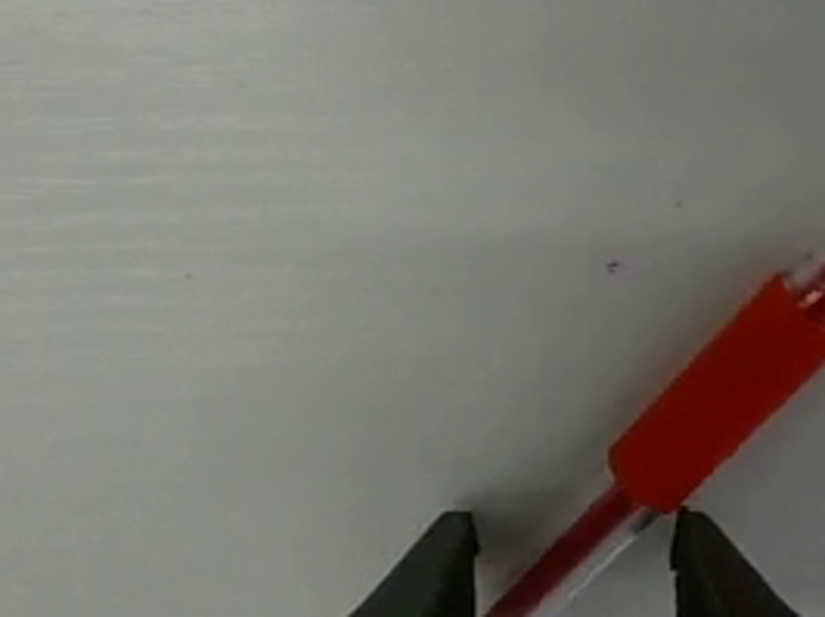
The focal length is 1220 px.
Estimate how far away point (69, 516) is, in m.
0.147
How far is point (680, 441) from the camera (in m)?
0.138
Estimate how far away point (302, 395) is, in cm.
13.8
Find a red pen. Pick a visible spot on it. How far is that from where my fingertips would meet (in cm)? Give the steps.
Where the fingertips would meet: at (567, 554), depth ≈ 14.9 cm
Red pen: at (792, 320), depth ≈ 13.1 cm
Forward = object depth - fingertip depth = 13.1 - 14.9 = -1.8 cm
Right of the fingertips ≈ 2.4 cm
Down from the fingertips ≈ -2.8 cm
Total distance = √(forward² + right² + down²) = √((-1.8)² + 2.4² + (-2.8)²) = 4.1 cm
